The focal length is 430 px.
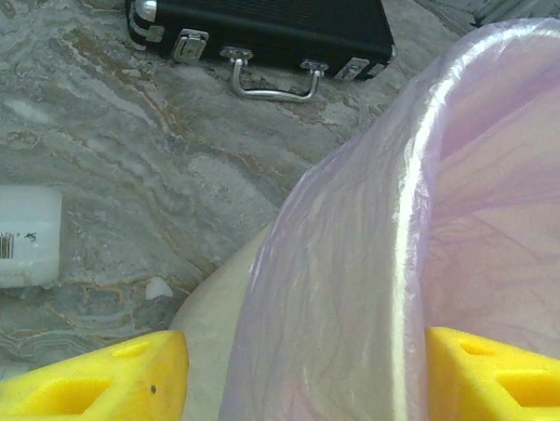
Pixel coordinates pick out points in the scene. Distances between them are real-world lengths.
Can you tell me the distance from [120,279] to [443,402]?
304 millimetres

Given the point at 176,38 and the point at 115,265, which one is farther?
the point at 176,38

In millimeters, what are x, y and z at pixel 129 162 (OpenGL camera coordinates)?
(-131, 42, -373)

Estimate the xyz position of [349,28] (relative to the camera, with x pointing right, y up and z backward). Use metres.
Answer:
(0.078, 0.205, -0.466)

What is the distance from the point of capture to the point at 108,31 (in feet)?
1.32

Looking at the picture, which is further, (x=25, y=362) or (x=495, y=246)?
(x=25, y=362)

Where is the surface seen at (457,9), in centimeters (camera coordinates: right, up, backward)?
(32.3, 36.5, -73.9)

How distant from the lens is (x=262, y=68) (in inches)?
18.57

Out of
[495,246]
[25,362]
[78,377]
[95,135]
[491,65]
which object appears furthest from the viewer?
[95,135]

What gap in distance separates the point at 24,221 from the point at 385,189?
25.0 cm

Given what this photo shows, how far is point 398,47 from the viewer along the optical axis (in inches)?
23.76

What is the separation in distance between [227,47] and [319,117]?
0.439 feet

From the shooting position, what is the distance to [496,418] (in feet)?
0.19

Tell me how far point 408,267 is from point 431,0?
0.76m

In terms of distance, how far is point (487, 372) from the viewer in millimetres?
68

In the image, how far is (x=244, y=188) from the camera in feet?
1.37

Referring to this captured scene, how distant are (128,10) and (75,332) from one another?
0.924ft

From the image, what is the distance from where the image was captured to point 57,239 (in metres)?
0.27

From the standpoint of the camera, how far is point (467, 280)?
248mm

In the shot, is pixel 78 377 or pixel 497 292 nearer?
pixel 78 377

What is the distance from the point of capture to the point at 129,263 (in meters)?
0.35

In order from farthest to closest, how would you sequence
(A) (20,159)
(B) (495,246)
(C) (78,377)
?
1. (A) (20,159)
2. (B) (495,246)
3. (C) (78,377)

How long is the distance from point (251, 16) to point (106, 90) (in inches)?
6.00
